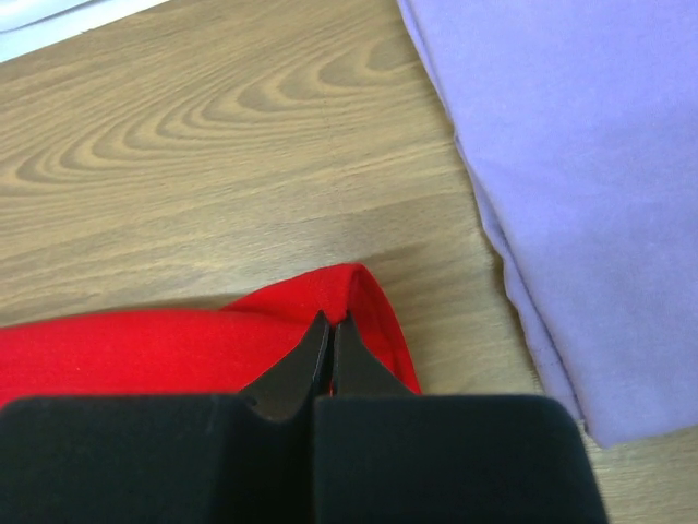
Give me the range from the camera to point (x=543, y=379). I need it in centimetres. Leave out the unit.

16.5

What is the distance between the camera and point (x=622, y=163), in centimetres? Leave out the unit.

15.1

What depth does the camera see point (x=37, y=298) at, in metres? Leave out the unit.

0.235

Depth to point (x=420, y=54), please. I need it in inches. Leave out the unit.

6.6

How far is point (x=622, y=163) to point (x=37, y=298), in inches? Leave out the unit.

11.4

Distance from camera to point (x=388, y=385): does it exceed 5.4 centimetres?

yes

